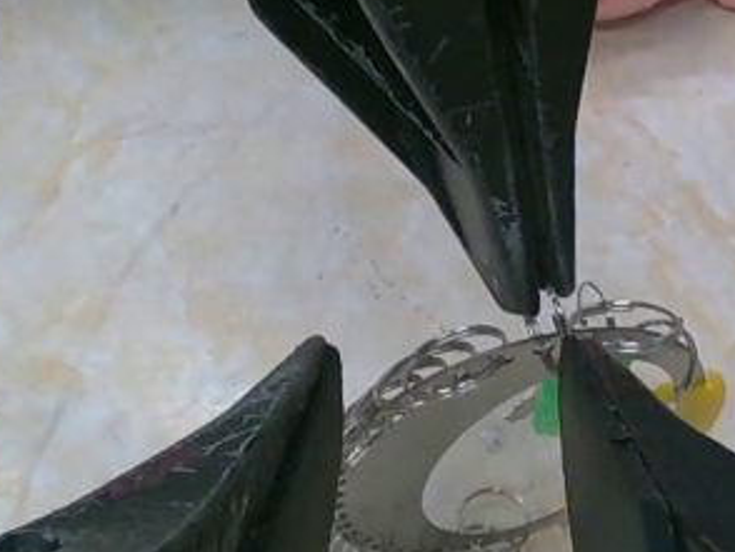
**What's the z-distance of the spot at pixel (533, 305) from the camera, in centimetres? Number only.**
18

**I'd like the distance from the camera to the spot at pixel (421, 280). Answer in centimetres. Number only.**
35

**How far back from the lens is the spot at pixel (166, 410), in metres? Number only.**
0.32

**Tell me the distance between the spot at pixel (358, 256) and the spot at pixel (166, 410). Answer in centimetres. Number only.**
9

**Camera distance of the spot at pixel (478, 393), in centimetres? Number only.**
20

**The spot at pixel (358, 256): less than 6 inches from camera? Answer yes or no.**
no

